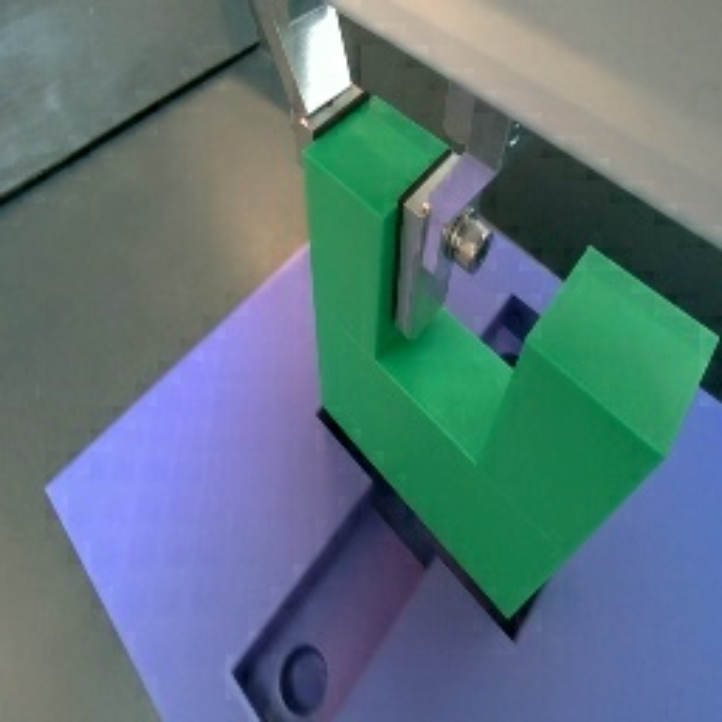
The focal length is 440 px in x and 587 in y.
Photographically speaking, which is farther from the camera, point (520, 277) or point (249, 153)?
point (249, 153)

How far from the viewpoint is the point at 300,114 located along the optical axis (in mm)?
128

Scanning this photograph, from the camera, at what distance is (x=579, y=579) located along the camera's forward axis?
167 millimetres

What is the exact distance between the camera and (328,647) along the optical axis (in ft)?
0.57

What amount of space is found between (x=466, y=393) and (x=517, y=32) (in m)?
0.09

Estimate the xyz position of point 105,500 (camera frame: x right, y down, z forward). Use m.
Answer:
(-0.102, 0.043, 0.180)

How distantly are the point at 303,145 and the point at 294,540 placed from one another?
0.11 metres

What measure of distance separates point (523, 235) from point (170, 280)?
24.9 cm

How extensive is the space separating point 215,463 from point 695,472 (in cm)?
20.4

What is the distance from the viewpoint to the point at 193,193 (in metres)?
0.34

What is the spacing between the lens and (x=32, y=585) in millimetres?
216

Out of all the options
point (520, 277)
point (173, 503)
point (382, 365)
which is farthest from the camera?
point (520, 277)

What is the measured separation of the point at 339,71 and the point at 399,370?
0.07 metres

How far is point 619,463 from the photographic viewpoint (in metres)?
0.09

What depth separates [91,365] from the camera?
27.2cm

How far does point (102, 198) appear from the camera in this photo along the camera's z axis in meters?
0.34

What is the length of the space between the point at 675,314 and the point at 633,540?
0.10 meters

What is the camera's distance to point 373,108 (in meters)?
0.13

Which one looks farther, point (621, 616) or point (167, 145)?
point (167, 145)

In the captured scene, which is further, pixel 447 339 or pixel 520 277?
pixel 520 277

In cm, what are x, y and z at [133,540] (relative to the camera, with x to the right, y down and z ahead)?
(-8.7, 5.3, 17.3)

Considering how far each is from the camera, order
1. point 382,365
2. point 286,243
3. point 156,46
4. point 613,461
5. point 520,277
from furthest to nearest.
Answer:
point 156,46 → point 286,243 → point 520,277 → point 382,365 → point 613,461

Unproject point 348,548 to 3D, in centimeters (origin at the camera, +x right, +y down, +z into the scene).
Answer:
(-0.2, 6.2, 19.3)
